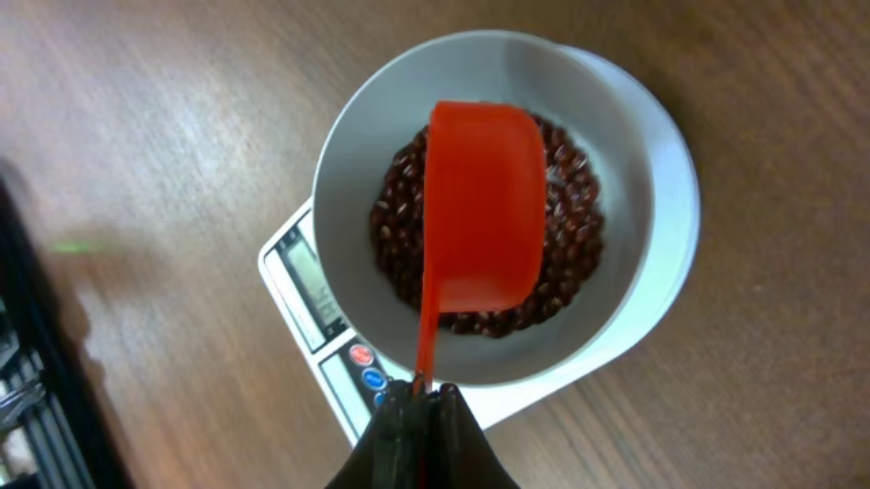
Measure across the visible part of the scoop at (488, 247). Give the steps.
Physical size ≈ 3.1 cm
Edges: (424, 245), (541, 250)
Size in pixels = √((541 - 424)² + (250 - 245)²) = 117 px
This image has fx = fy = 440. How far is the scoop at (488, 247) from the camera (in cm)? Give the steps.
Depth = focal length × physical size / size in pixels = 440 × 3.1 / 117 = 11.7 cm
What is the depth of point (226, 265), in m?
0.30
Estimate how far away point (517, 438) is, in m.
0.23
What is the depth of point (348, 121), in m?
0.18
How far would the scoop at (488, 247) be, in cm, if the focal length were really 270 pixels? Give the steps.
Depth = focal length × physical size / size in pixels = 270 × 3.1 / 117 = 7.2 cm
